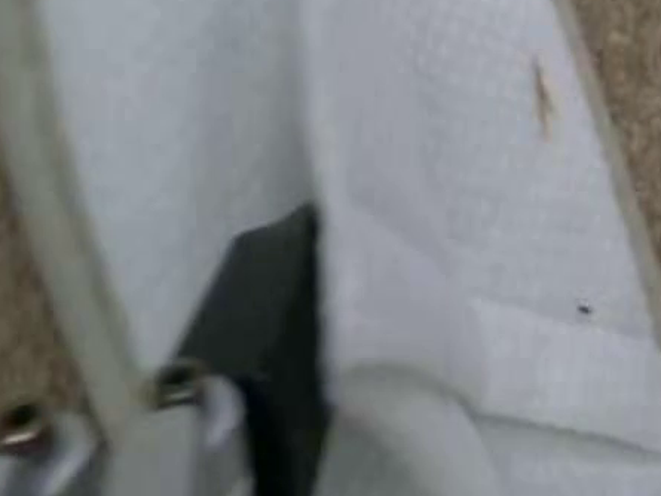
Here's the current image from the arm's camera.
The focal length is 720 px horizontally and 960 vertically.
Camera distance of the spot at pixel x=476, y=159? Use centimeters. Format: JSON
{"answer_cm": 14.0}
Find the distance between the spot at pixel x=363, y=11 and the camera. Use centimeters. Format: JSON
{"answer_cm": 13.6}
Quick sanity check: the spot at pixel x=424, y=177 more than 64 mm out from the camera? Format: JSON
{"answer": true}
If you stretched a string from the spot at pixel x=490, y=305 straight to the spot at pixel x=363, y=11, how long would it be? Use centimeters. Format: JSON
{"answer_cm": 4.9}
